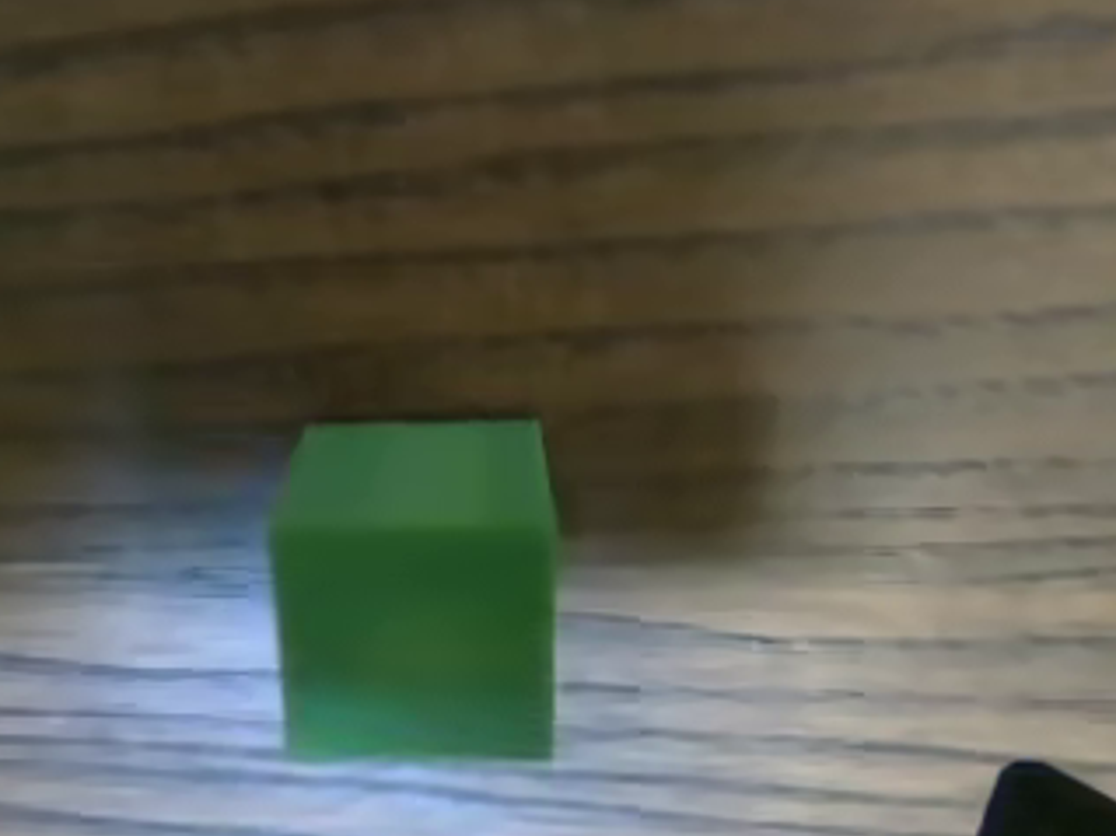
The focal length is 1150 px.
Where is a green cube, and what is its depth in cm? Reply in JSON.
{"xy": [411, 526], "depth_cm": 10.3}
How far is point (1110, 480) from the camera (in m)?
0.13
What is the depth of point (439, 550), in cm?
10.3
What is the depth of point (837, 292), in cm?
12.3
